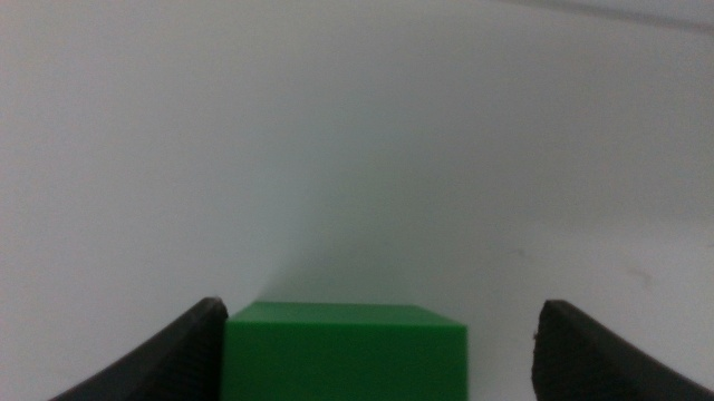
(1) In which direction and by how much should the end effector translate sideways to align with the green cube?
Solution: The sideways correction needed to align the end effector with the green cube is 1.6 centimeters to the left.
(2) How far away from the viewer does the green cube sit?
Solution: Looking through the camera, the green cube is about 10.8 centimeters away.
